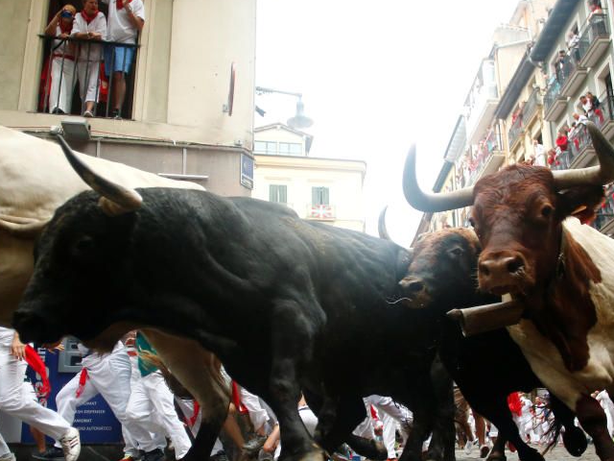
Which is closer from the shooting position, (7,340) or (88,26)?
(7,340)

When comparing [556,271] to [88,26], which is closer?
[556,271]

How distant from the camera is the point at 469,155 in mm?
54112

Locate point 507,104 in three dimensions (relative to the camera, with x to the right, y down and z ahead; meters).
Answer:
(11.73, -7.36, 44.20)

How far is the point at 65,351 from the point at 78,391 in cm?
107

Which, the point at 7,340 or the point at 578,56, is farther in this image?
the point at 578,56

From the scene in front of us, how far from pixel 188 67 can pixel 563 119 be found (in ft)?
87.4

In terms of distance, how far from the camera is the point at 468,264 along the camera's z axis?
6238 mm

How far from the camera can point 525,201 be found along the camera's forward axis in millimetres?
4780

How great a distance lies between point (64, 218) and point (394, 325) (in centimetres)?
274

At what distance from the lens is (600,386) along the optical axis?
15.7 ft

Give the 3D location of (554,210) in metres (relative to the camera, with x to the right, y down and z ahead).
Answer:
(1.61, -0.13, 4.90)

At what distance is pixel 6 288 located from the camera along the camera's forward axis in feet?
16.9

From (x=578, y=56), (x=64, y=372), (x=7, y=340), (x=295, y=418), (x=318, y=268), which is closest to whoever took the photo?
(x=295, y=418)

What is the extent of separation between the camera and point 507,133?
44.5 m

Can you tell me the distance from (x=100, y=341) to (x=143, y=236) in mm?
1007

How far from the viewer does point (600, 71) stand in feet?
101

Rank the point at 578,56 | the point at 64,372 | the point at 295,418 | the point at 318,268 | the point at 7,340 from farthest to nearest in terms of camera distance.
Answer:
the point at 578,56 > the point at 64,372 > the point at 7,340 > the point at 318,268 > the point at 295,418

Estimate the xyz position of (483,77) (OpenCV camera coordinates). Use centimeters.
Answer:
(1180, -1025, 5087)

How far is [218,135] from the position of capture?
38.2ft

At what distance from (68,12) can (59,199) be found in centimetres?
711

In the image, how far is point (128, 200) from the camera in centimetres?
450

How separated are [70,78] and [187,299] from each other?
7.74 meters
